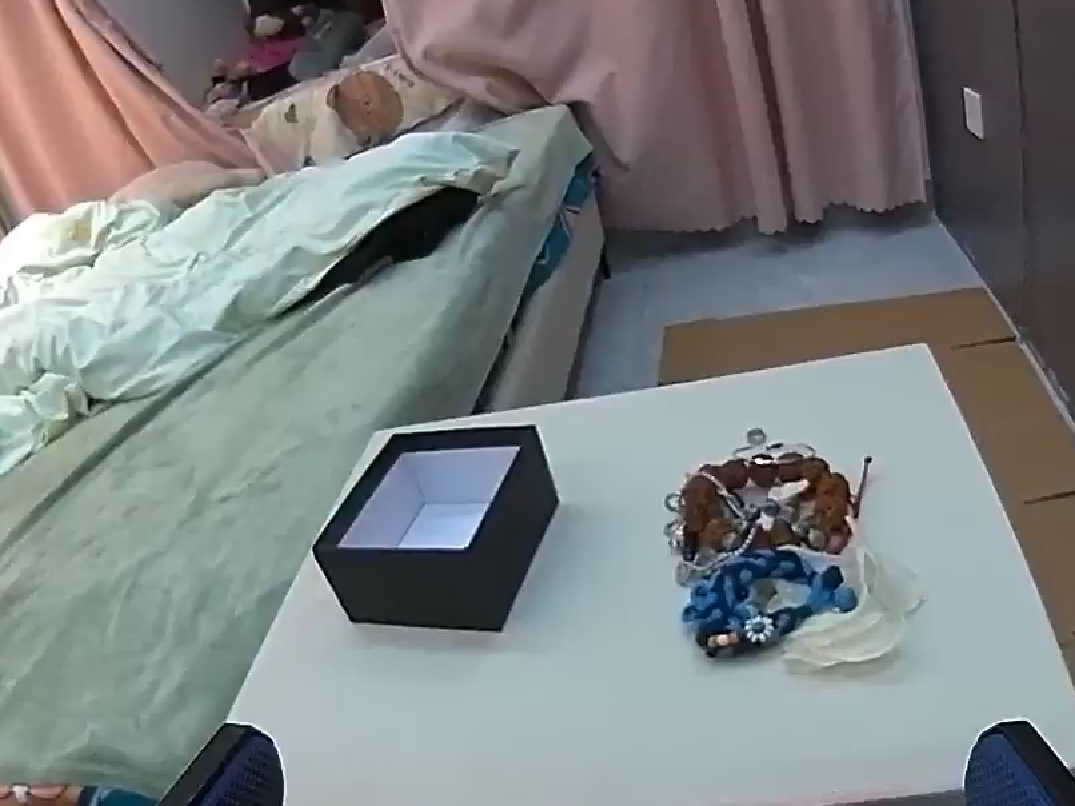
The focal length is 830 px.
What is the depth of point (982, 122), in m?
1.317
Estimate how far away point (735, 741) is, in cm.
34.8
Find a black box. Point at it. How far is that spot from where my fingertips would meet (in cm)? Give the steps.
Where the fingertips would meet: at (625, 723), depth ~ 12.9 cm
Black box: at (411, 509), depth ~ 53.7 cm
Ahead = object depth - fingertip depth = 53.7 - 12.9 = 40.8 cm
Right of the fingertips ~ -13.9 cm
Down from the fingertips ~ -2.8 cm
Distance = sqrt(ahead**2 + right**2 + down**2) = sqrt(40.8**2 + (-13.9)**2 + (-2.8)**2) = 43.2 cm
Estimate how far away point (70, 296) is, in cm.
121.3
